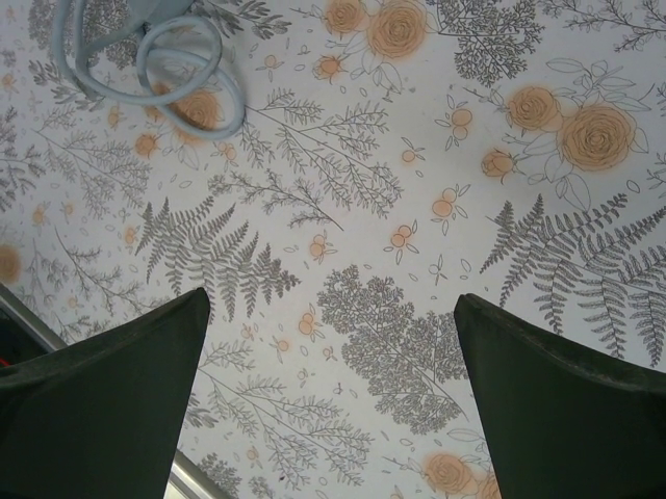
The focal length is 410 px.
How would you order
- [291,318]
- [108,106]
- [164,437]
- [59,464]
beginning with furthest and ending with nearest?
1. [108,106]
2. [291,318]
3. [164,437]
4. [59,464]

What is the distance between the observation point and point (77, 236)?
386mm

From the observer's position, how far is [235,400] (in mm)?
334

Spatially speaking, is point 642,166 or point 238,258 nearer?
point 642,166

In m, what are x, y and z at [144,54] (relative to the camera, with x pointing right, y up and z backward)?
(-0.165, 0.167, -0.350)

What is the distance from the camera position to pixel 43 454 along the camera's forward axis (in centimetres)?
6.8

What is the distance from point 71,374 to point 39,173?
41.9cm

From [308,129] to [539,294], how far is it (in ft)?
0.647

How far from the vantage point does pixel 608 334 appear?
247mm

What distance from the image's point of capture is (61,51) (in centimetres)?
37.2

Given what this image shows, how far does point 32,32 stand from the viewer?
15.66 inches

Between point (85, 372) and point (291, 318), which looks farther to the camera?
point (291, 318)

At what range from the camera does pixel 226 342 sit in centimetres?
33.5

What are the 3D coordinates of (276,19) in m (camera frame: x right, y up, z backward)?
(-0.045, 0.176, -0.313)

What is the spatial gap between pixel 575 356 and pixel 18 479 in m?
0.106

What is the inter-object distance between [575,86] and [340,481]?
0.316 m

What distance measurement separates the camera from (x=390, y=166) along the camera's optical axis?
0.288m

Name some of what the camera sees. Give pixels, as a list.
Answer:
- coiled pale cable (156, 53)
